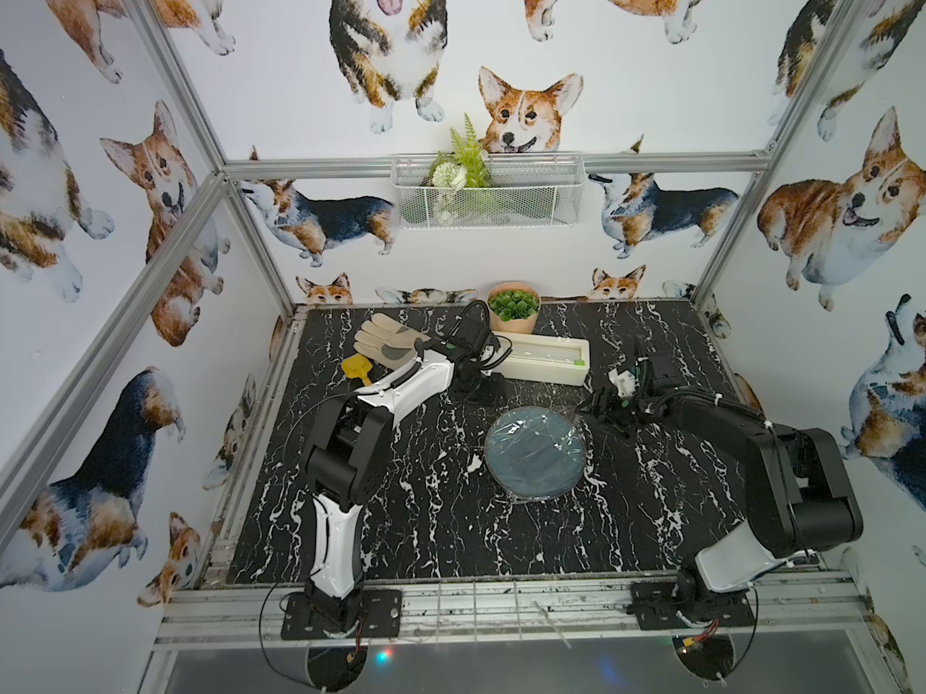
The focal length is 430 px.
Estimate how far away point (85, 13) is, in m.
0.632
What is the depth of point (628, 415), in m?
0.817
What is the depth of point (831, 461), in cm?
48.2
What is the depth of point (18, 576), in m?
0.514
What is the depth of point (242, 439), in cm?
102.6
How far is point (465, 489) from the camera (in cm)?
90.2
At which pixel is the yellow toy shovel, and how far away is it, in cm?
(356, 366), 108.8 cm
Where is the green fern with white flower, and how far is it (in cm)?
(463, 165), 83.5 cm
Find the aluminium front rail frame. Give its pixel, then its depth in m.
(796, 609), 0.767 m
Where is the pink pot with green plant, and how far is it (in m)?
(513, 307), 1.034 m
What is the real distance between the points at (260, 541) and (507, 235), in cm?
87.4
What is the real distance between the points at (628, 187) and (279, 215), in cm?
83.8
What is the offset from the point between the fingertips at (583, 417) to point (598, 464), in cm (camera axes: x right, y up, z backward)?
3.0, -10.1, 0.6
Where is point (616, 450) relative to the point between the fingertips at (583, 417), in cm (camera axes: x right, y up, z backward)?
7.5, -7.7, -1.5
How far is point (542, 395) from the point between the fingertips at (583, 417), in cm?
13.8
